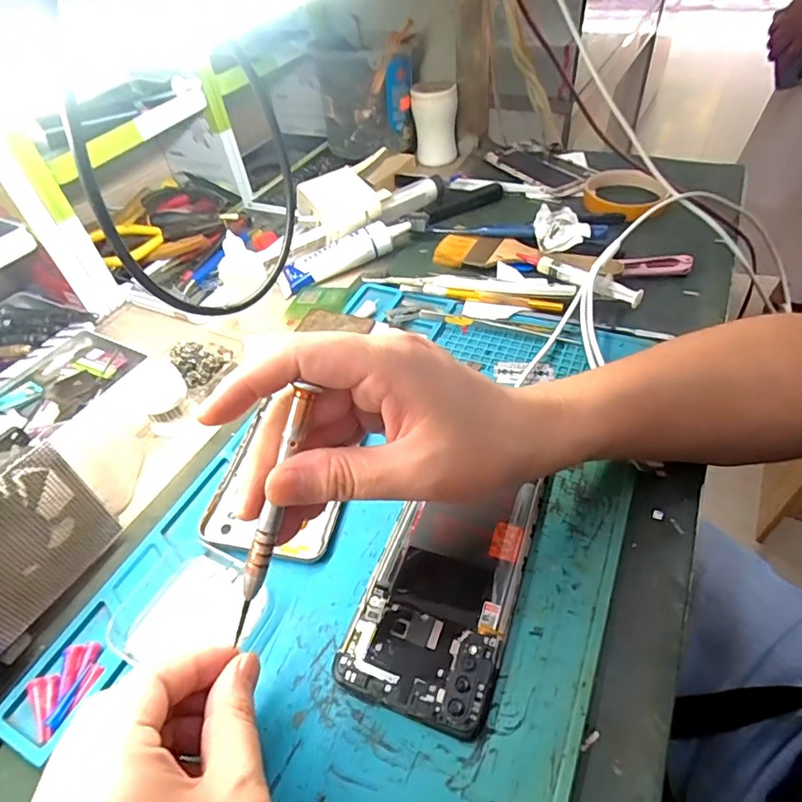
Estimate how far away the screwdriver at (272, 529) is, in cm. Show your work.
Edges: (307, 384), (237, 646)
True size across the view ≈ 11.0 cm
Apparent size = √((307 − 237)² + (646 − 384)²) = 271 px
Focal length ≈ 510 px
Distance from the camera = focal length × true size / apparent size = 510 × 11.0 / 271 = 20.7 cm
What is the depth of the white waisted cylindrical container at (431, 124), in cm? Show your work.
Edges: (435, 82), (435, 167)
True size across the view ≈ 10.4 cm
Apparent size = 167 − 82 = 85 px
Distance from the camera = focal length × true size / apparent size = 510 × 10.4 / 85 = 62.4 cm
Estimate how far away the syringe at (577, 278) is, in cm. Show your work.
Edges: (519, 253), (641, 301)
True size across the view ≈ 11.0 cm
Apparent size = √((641 − 519)² + (301 − 253)²) = 131 px
Distance from the camera = focal length × true size / apparent size = 510 × 11.0 / 131 = 42.8 cm
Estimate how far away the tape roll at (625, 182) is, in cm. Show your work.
Edges: (587, 181), (666, 197)
True size across the view ≈ 8.2 cm
Apparent size = √((666 − 587)² + (197 − 181)²) = 81 px
Distance from the camera = focal length × true size / apparent size = 510 × 8.2 / 81 = 51.6 cm
